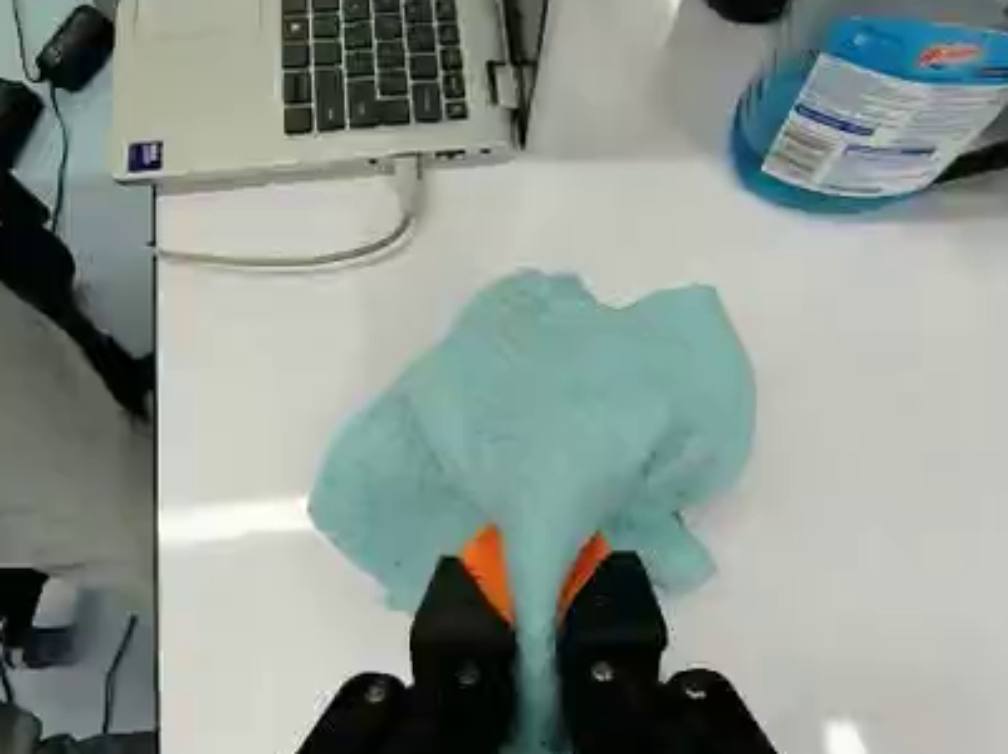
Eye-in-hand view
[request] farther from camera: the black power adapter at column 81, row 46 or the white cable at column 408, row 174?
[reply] Checking the black power adapter at column 81, row 46 against the white cable at column 408, row 174, the farther from the camera turns out to be the black power adapter.
